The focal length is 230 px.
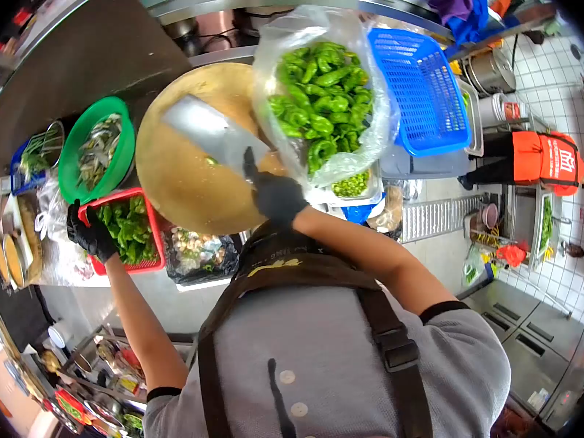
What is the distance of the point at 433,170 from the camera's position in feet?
2.219

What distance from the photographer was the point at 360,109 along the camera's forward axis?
444mm

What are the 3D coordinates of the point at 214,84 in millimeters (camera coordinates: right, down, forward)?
(-191, -335, 460)

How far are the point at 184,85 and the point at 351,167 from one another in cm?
45.4

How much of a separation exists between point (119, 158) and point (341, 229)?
55.8cm

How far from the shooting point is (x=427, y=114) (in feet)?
1.991

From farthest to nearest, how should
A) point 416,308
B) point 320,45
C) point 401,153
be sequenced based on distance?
point 401,153
point 320,45
point 416,308

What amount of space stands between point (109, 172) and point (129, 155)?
0.094 m

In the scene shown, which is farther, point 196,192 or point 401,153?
point 401,153

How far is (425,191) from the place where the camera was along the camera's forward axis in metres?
1.636

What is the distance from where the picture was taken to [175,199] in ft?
1.603

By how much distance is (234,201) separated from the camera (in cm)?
52.0

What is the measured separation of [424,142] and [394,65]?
27.9cm

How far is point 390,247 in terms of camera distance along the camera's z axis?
1.111ft

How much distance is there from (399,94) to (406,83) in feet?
0.213

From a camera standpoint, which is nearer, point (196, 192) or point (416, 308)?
point (416, 308)

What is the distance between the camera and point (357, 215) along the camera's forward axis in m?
1.127

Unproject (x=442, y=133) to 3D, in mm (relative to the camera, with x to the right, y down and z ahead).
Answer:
(527, -302, 617)

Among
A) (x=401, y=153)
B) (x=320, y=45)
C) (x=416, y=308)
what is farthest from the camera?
(x=401, y=153)

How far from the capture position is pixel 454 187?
5.626 feet

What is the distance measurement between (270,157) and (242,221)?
16.6 centimetres

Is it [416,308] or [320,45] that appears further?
[320,45]

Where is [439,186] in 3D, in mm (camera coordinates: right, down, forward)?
(1304, -292, 1668)
